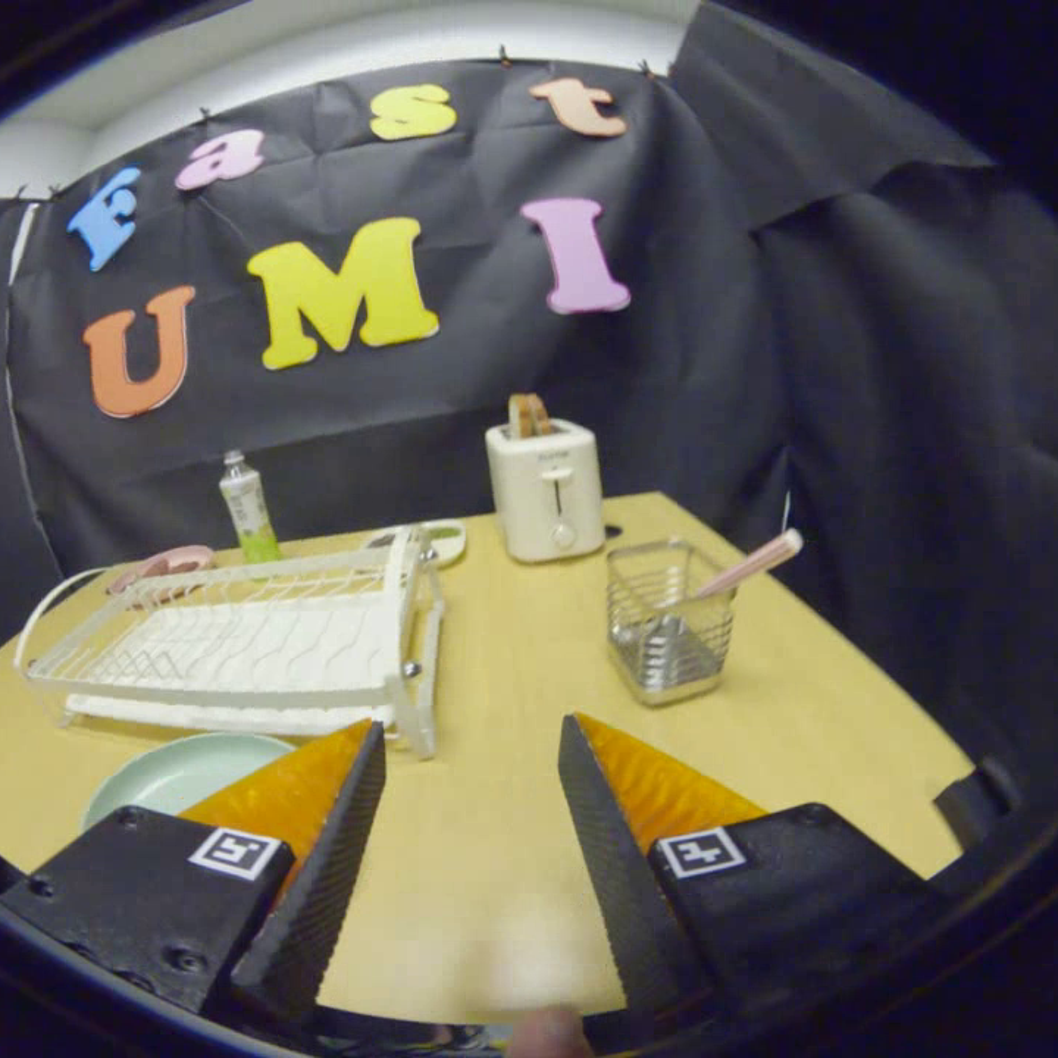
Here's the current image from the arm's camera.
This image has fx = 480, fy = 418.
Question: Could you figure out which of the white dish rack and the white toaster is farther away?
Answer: The white toaster.

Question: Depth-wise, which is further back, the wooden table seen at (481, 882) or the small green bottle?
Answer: The small green bottle.

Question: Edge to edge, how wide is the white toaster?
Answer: 0.128 meters.

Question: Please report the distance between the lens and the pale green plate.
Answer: 0.255 meters.

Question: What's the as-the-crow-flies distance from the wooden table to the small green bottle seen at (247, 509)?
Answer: 0.621 meters.

